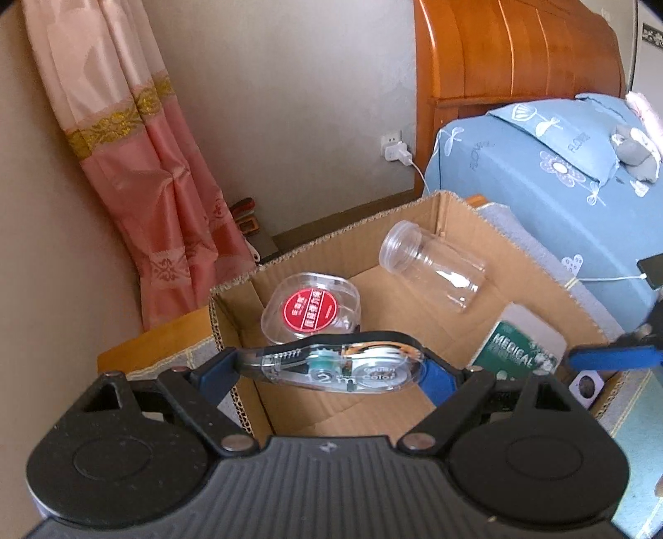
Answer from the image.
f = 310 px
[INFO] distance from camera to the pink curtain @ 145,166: 45.4 centimeters
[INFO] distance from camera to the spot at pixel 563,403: 6.2 centimeters
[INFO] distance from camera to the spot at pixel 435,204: 29.4 centimeters
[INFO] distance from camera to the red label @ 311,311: 23.6 centimeters
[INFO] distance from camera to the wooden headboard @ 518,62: 71.2 centimeters
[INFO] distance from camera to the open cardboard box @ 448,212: 29.6 centimeters
